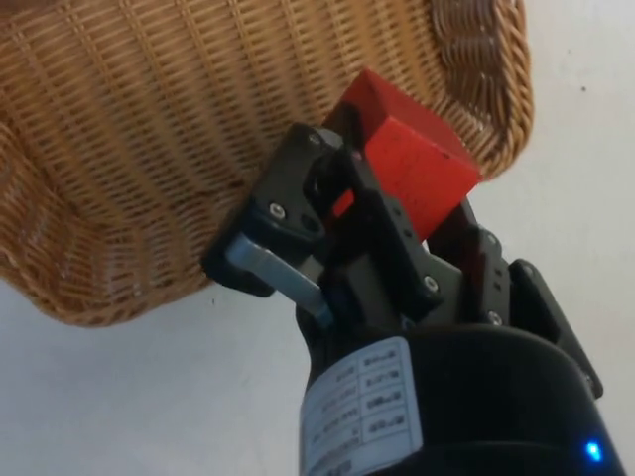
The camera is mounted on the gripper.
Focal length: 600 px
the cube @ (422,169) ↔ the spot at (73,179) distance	222 millimeters
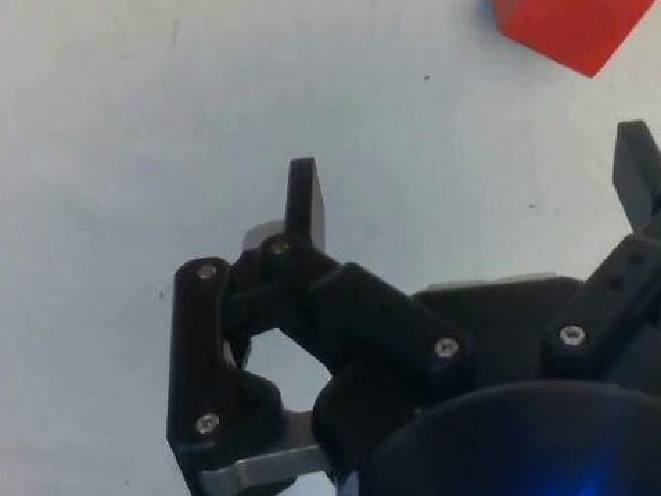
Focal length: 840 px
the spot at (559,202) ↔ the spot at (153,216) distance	228 millimeters
